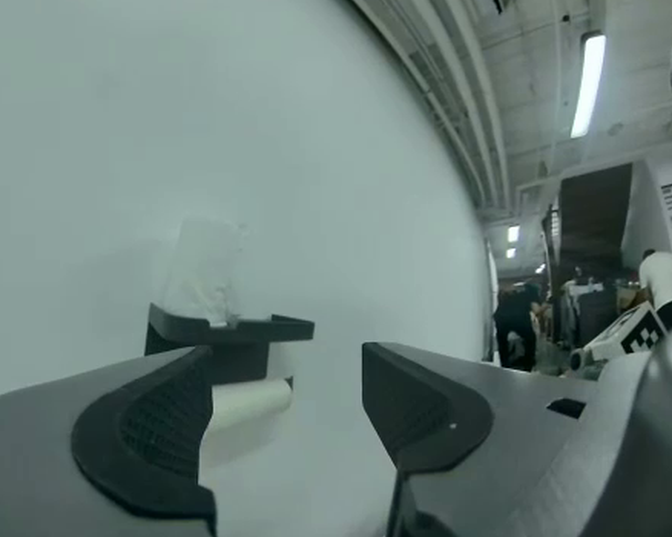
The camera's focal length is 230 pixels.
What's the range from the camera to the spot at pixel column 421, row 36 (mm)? About 1023 millimeters.
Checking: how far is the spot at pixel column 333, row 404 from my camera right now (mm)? About 433 millimeters.
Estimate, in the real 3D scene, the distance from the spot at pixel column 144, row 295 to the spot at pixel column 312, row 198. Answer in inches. About 12.6 inches.
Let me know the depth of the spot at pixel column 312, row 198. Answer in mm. About 419 millimeters.
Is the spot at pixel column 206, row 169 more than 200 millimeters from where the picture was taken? Yes.
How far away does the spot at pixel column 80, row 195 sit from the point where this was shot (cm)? About 13.4 centimeters.
